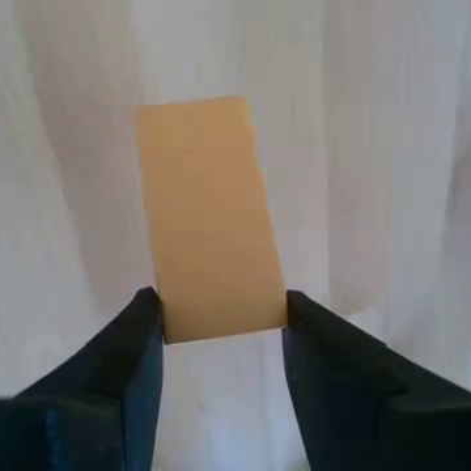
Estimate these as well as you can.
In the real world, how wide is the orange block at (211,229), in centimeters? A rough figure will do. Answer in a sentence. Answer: The estimated width of the orange block at (211,229) is 3 centimeters.
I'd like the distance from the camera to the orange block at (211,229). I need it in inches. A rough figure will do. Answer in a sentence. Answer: The orange block at (211,229) has a depth from the camera of 4 inches.
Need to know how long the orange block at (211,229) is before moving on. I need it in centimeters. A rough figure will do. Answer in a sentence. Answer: Measured end to end, the orange block at (211,229) is approximately 6 centimeters.
